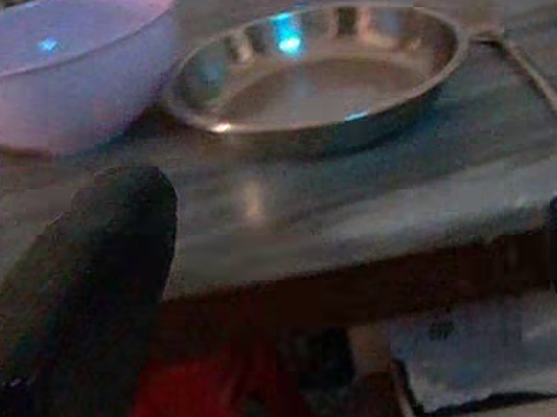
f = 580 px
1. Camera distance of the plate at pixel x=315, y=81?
roughly 315 mm
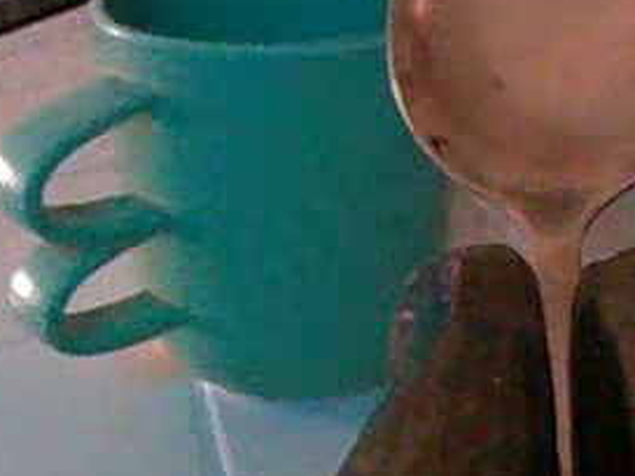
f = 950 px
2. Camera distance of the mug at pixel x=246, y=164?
roughly 181 mm
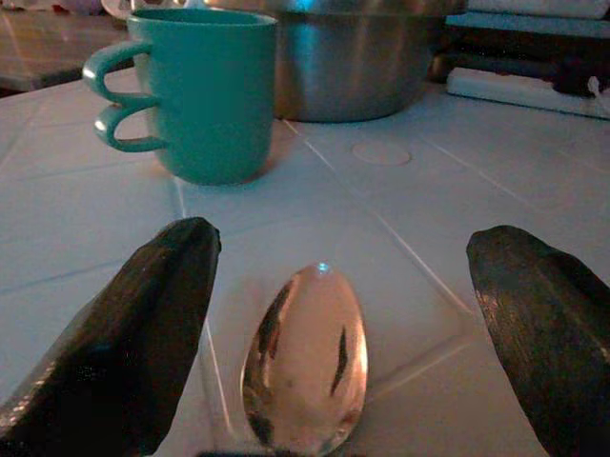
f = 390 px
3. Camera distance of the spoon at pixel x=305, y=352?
roughly 122 mm
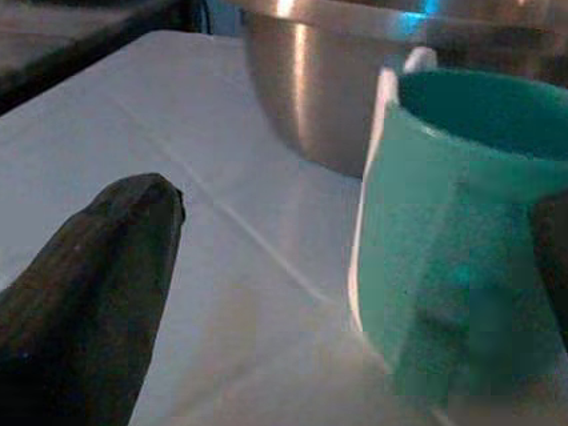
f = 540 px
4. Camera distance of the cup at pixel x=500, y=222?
roughly 121 mm
